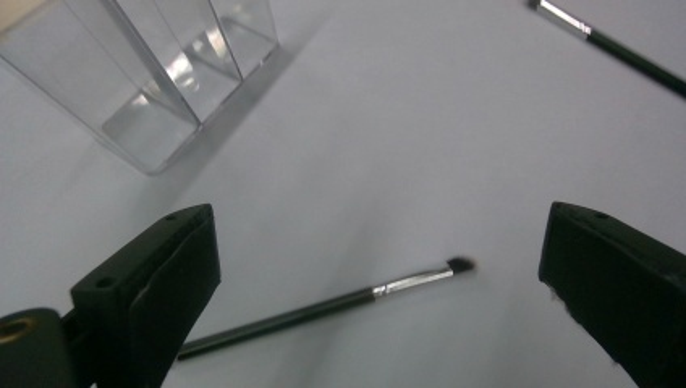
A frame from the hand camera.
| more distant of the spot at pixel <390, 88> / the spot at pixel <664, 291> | The spot at pixel <390, 88>. |
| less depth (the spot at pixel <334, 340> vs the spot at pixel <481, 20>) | The spot at pixel <334, 340>. |
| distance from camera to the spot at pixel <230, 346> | 16.9 cm. |
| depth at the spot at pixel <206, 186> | 20.4 cm. |
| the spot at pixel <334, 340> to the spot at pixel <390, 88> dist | 15.6 cm. |
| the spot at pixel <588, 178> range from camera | 19.8 cm. |
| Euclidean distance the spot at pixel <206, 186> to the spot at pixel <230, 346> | 8.9 cm. |
